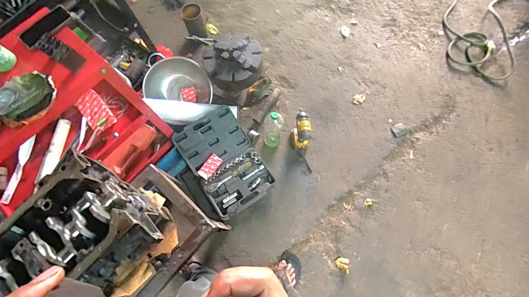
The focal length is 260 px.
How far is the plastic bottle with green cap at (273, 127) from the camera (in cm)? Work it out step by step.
Edges: (276, 111), (268, 146)
Actual size ~ 17.3 cm
Size in the image = sqrt((276 - 268)**2 + (146 - 111)**2) = 36 px
Distance from the camera = focal length * actual size / size in the image = 260 * 17.3 / 36 = 124.9 cm
